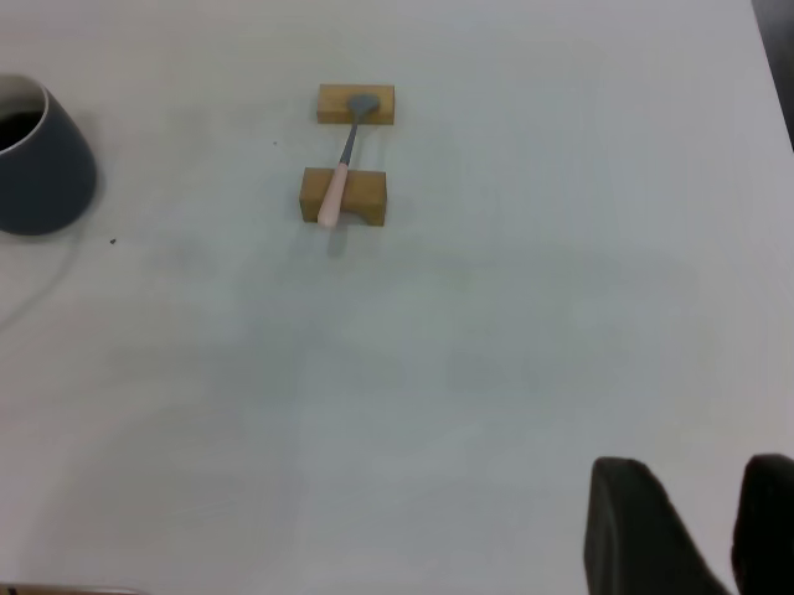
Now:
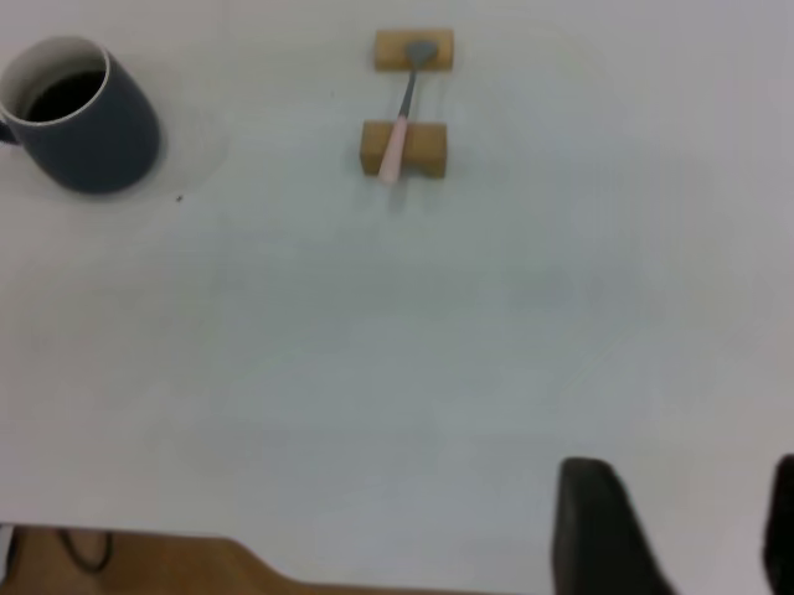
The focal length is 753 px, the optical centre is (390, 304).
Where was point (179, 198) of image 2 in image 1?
[113, 241]
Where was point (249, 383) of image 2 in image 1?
[177, 427]
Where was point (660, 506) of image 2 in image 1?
hidden
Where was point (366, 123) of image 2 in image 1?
[307, 169]
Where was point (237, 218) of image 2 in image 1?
[173, 260]
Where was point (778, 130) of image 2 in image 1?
[703, 187]
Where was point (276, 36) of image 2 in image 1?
[220, 87]
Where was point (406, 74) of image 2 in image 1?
[348, 126]
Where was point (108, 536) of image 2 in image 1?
[11, 590]
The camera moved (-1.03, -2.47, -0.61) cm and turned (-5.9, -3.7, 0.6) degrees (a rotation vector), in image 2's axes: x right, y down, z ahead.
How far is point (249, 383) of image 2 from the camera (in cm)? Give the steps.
Match in image 1: (177, 427)
Lens distortion: small
With the camera's turn undone = (177, 427) rotated by (5.9, 3.7, -0.6) degrees = (232, 349)
Shift in y = 349 - 383 = -34 px
Pixels from centre = 349 - 304 = 45 px
Depth = (focal length * move down - pixels from centre * move ahead) / shift = (753 * (-2.47) - 45 * (-0.61)) / (-34) = (-1859.91 - (-27.45)) / (-34) = -1832.46 / (-34) = 53.9 cm
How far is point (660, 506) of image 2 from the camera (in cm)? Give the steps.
Match in image 1: hidden, so can't triangulate
Depth ≈ 48.0 cm
